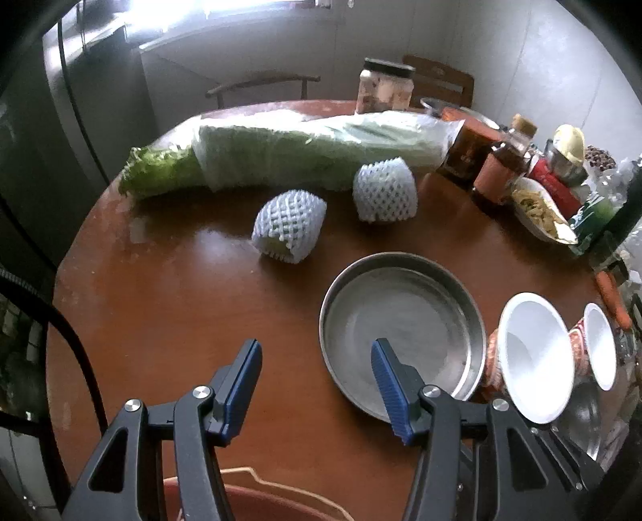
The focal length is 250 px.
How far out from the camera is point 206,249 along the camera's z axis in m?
0.220

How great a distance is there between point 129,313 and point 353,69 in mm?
1270

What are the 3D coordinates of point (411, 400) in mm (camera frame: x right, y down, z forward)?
(31, 41, 73)

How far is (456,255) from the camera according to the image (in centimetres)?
23.5

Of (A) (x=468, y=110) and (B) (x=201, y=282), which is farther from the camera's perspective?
(A) (x=468, y=110)

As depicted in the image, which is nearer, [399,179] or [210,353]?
[210,353]

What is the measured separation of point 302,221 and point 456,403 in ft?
0.525

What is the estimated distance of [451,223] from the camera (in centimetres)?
26.1

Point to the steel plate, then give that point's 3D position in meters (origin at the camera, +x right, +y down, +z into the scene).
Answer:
[401, 324], at (0.067, 0.036, 0.191)

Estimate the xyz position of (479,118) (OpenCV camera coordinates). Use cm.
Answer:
(39.8, -40.0, 41.1)

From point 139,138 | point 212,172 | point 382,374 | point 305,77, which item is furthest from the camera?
point 305,77

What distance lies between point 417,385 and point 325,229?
184mm

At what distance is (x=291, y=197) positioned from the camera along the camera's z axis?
193mm

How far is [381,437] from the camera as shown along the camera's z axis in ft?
0.477

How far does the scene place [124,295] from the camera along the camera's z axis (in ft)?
0.615

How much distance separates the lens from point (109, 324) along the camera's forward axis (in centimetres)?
17.0

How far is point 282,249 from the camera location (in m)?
0.192
